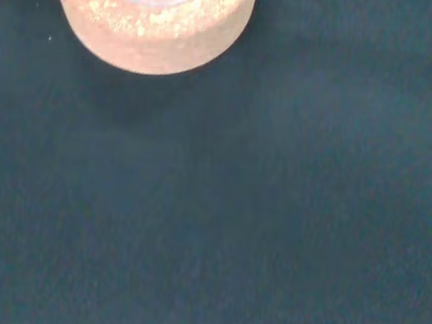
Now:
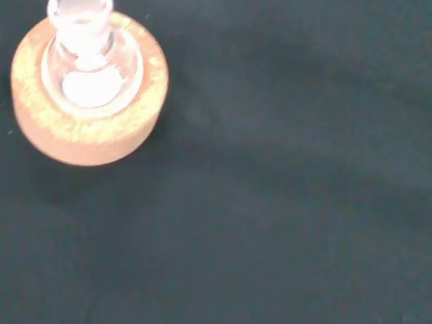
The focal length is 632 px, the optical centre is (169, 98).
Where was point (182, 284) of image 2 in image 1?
[310, 222]
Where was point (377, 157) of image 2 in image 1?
out of view
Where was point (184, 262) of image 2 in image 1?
[310, 192]
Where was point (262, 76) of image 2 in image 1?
out of view
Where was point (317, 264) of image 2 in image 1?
out of view
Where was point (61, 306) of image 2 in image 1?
[146, 262]
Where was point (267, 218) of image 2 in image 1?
[424, 125]
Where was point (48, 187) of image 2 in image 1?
[113, 106]
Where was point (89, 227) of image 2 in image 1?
[174, 155]
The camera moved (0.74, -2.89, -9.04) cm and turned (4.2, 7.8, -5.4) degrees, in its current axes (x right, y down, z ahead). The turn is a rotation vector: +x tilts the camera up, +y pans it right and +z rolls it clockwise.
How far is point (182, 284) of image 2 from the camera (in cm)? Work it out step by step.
Same point in image 1: (310, 222)
Lens distortion: small
With the camera's turn undone = (310, 222) rotated by (-4.2, -7.8, 5.4) degrees = (209, 277)
Parallax in x = 209 − 182 = 27 px
Pixels from centre = 209 − 169 = 40 px
Depth = (focal length × move right − pixels from centre × move ahead) / parallax = (632 × 0.74 − 40 × (-9.04)) / 27 = (467.68 − (-361.6)) / 27 = 829.28 / 27 = 30.7 cm
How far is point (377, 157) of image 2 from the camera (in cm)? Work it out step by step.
Same point in image 1: out of view, so can't triangulate
Depth ≈ 36.7 cm
